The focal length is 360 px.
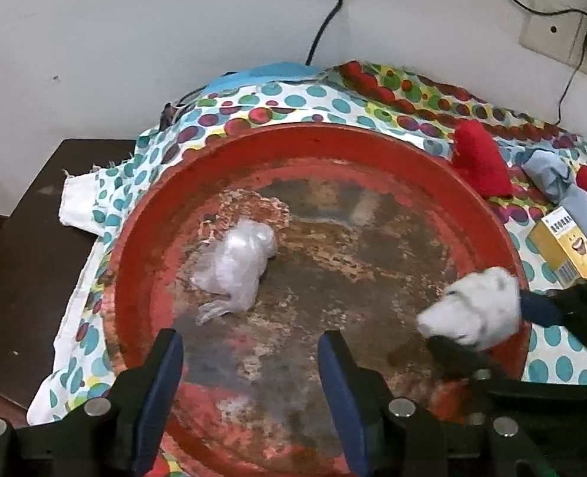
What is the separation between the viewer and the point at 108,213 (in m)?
0.46

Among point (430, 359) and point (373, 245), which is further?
point (373, 245)

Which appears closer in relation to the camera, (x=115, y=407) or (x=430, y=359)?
(x=115, y=407)

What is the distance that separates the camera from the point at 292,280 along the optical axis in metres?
0.28

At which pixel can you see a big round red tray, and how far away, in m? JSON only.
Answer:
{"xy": [137, 246], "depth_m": 0.268}

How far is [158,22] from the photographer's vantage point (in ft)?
1.39

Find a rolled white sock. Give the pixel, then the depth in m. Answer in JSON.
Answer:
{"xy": [473, 305], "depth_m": 0.182}

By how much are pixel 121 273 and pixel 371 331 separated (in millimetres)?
190

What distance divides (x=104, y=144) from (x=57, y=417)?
486 mm

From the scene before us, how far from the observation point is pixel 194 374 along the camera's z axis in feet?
0.77

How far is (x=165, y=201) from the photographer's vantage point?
0.30m

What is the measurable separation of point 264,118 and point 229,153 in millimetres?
71

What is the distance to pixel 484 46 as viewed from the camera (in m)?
0.39

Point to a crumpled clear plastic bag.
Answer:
(234, 263)

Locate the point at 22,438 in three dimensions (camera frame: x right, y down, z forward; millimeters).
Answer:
(-63, 49, 58)

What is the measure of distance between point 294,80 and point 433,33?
0.659 ft

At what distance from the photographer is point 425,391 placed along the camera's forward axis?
9.25 inches

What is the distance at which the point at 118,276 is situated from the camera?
0.775 feet

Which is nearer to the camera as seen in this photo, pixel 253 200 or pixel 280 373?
pixel 280 373

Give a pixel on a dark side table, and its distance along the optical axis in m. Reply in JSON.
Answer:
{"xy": [19, 293], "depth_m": 0.408}

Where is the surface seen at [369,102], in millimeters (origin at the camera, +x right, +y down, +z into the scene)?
(98, -168, 424)
